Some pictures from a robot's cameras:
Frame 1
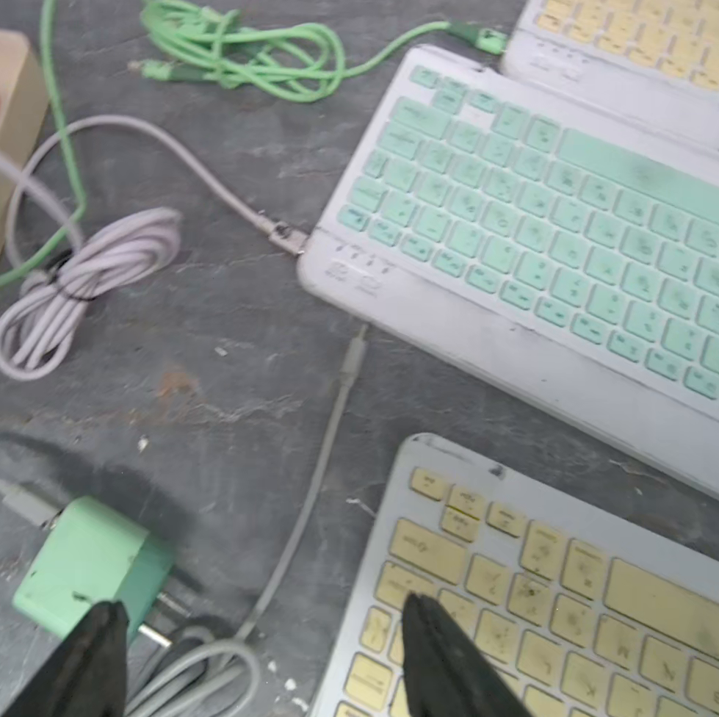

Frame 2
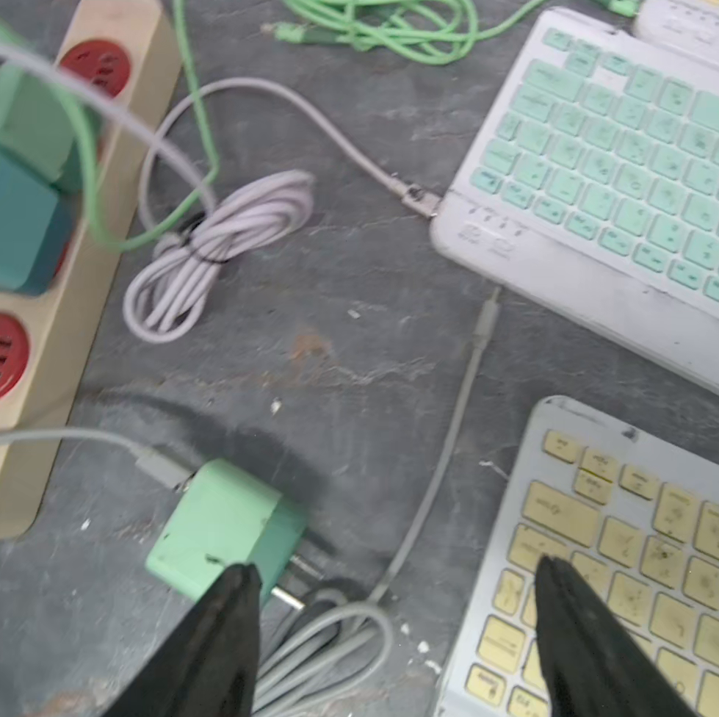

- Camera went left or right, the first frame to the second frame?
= left
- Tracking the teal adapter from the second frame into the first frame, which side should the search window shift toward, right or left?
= left
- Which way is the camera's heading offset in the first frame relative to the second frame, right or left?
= right
